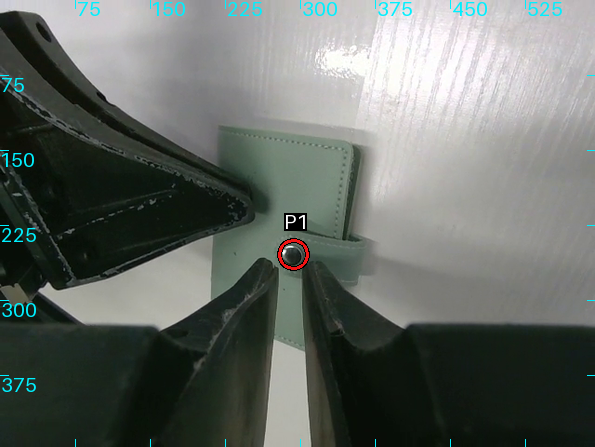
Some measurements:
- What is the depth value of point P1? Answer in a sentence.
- The camera is separated from point P1 by 0.171 metres.
